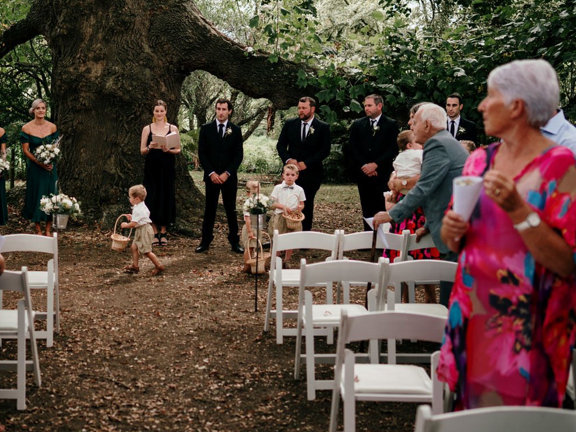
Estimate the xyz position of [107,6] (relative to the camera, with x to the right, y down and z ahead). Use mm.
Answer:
(-2702, -3160, 11583)

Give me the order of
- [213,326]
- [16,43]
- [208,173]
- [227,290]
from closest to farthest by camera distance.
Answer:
[213,326] → [227,290] → [208,173] → [16,43]

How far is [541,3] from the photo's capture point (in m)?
11.6

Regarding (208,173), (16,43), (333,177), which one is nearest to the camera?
(208,173)

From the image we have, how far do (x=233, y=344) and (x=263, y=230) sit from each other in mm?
3272

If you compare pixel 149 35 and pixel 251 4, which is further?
pixel 251 4

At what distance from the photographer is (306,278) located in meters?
5.00

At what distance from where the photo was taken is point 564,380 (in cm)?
317

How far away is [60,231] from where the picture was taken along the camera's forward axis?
1129 centimetres

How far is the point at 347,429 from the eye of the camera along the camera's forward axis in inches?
149

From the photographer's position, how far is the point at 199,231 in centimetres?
1181

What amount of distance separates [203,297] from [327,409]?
3.21 m

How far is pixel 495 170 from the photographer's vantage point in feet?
10.1

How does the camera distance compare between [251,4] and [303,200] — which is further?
[251,4]

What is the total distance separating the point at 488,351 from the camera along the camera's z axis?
3109 mm

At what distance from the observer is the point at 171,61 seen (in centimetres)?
1189

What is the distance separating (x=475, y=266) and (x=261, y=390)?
9.00 feet

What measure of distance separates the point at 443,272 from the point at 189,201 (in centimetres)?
831

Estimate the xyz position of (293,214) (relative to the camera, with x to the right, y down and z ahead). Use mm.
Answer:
(48, -22, 9171)

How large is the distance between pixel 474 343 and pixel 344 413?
2.94 feet

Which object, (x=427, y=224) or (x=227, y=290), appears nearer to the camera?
(x=427, y=224)

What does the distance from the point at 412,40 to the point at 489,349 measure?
31.8 feet

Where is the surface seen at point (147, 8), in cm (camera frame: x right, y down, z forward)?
(-212, -314, 1172)
